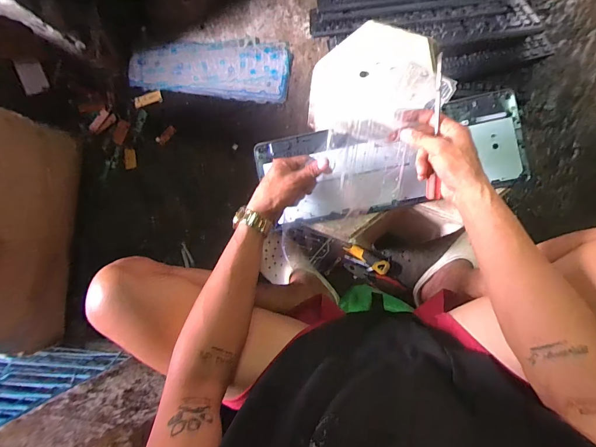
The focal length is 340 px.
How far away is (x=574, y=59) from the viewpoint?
769 millimetres

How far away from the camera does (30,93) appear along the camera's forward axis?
84.5 centimetres

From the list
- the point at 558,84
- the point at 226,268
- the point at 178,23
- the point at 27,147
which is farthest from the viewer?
the point at 178,23

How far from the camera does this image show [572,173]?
76.8 cm

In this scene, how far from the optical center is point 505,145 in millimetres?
565

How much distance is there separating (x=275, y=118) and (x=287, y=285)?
42.3 centimetres

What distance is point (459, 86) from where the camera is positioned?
2.568 feet

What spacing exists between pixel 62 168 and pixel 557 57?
3.791ft

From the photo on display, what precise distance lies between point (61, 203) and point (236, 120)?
44.4 centimetres

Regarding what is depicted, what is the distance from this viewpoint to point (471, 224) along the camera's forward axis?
0.438 m

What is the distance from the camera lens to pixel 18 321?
2.464ft

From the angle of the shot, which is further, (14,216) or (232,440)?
(14,216)

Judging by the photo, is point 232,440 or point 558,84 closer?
point 232,440

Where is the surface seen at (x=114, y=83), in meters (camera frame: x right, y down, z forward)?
(-0.458, -0.350, 0.853)

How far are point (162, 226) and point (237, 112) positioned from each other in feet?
1.122

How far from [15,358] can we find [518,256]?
3.287 ft

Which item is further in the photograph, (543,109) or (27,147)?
(543,109)

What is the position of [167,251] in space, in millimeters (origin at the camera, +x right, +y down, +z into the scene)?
(-327, 71, 855)

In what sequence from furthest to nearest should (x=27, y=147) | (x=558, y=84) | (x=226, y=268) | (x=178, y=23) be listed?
(x=178, y=23) > (x=558, y=84) > (x=27, y=147) > (x=226, y=268)

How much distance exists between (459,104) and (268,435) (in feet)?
1.845

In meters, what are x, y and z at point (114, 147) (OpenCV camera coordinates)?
(-0.474, -0.196, 0.881)

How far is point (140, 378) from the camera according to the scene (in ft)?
2.210

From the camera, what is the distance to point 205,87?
0.867 meters
